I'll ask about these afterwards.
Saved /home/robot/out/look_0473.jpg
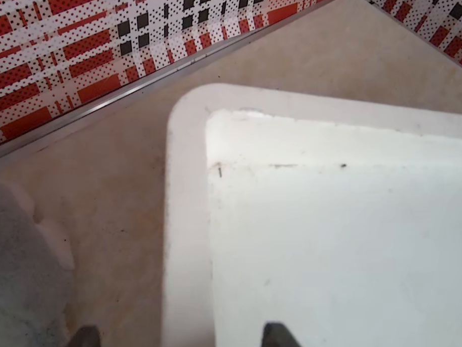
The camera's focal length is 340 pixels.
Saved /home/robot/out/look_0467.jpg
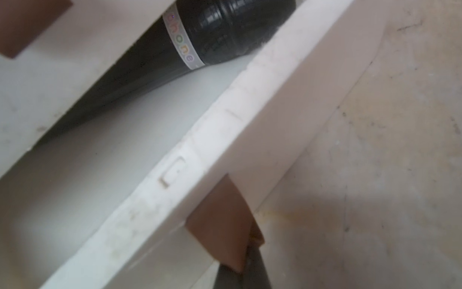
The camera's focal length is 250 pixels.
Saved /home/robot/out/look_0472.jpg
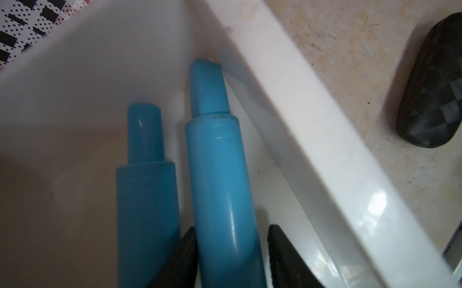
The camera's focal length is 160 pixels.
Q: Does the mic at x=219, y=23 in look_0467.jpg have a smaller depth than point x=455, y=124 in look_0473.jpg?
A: Yes.
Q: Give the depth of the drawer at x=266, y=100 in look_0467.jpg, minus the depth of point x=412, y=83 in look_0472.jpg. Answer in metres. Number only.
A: -0.146
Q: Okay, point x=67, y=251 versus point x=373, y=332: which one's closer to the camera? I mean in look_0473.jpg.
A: point x=373, y=332
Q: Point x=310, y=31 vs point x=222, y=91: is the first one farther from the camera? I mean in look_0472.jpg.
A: Yes.
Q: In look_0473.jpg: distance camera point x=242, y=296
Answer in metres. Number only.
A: 0.129
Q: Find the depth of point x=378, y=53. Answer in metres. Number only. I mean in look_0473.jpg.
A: 0.604
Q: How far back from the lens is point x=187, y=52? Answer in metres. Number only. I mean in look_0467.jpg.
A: 0.145
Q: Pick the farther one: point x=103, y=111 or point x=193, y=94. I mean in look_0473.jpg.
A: point x=103, y=111
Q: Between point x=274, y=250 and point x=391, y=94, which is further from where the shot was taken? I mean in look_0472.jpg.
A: point x=391, y=94
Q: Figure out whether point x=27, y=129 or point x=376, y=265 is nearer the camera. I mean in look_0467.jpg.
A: point x=27, y=129
